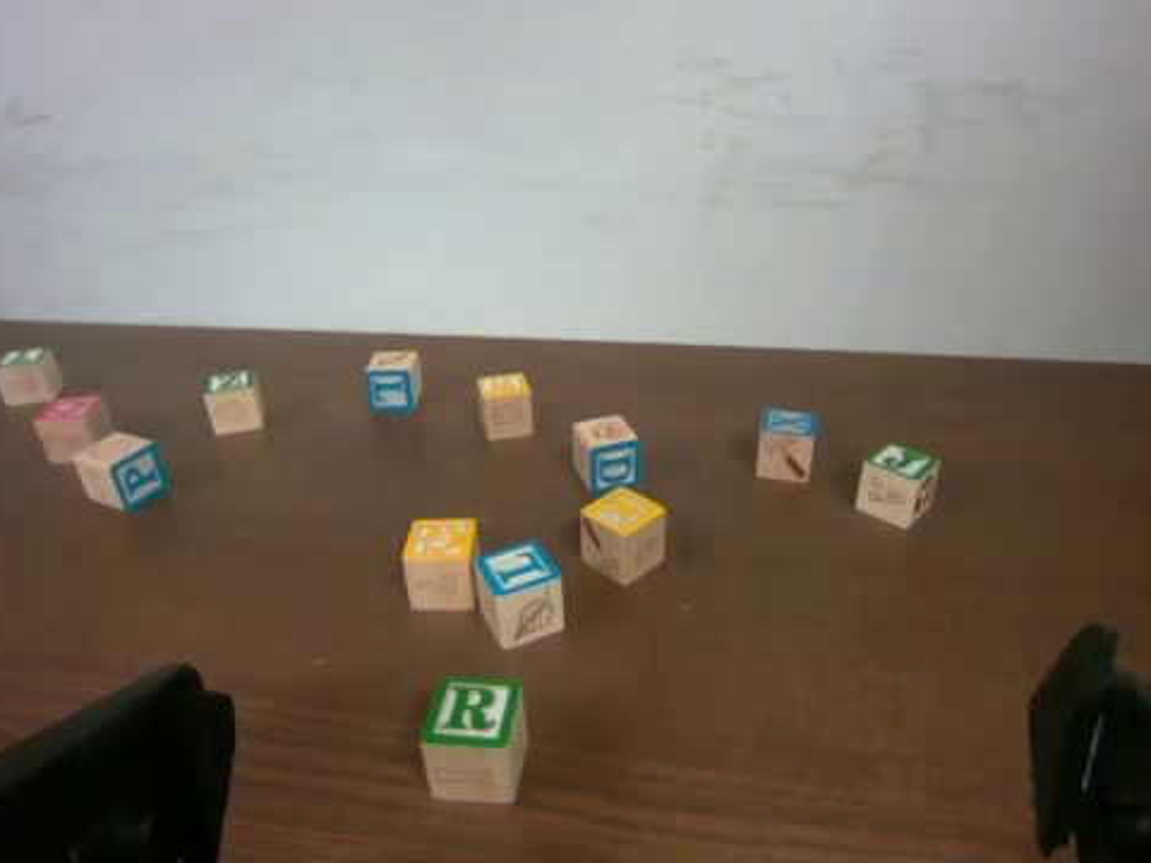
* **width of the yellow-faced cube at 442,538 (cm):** 3.1
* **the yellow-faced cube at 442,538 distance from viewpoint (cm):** 35.9
